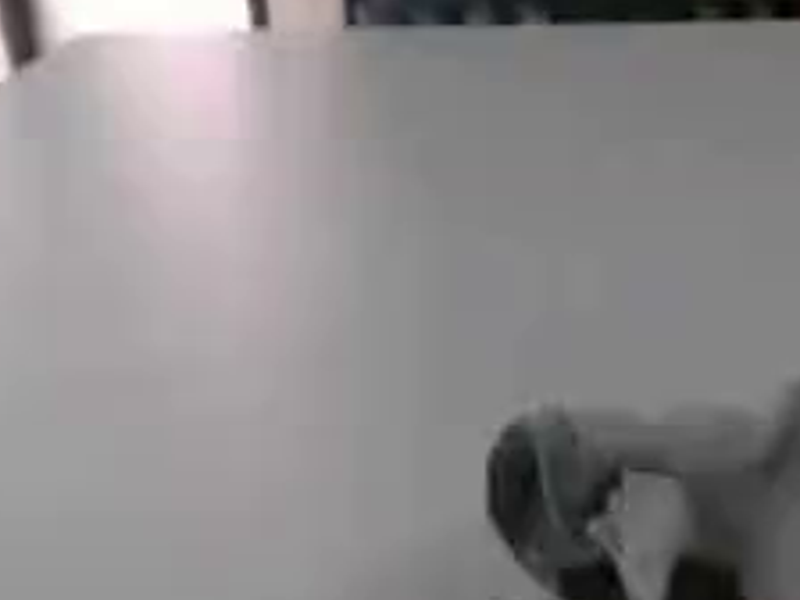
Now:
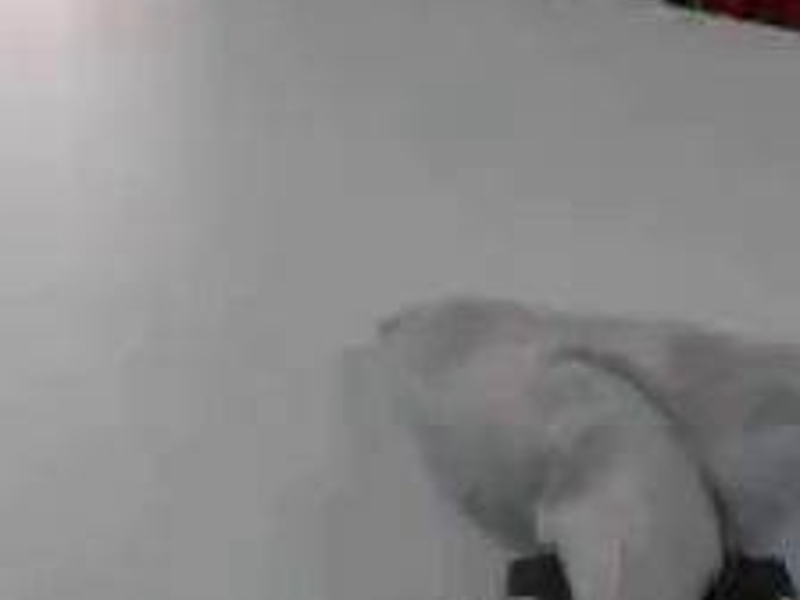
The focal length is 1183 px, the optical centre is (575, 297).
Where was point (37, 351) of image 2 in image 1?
[232, 385]
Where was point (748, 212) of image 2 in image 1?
out of view
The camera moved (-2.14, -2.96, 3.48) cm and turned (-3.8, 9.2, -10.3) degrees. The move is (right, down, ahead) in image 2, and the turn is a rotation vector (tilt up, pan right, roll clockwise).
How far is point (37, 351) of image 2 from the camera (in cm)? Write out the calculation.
Match in image 1: (232, 385)
Lens distortion: small
Without the rotation = (232, 385) rotated by (3.8, -9.2, 10.3) degrees = (12, 225)
Shift in y = 225 - 351 = -126 px
Pixels from centre = 225 - 297 = -72 px
Depth = (focal length * move down - pixels from centre * move ahead) / shift = (1183 * (-2.96) - (-72) * 3.48) / (-126) = (-3501.68 - (-250.56)) / (-126) = -3251.12 / (-126) = 25.8 cm
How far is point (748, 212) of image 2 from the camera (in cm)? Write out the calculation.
Match in image 1: out of view, so can't triangulate
Depth ~ 40.1 cm
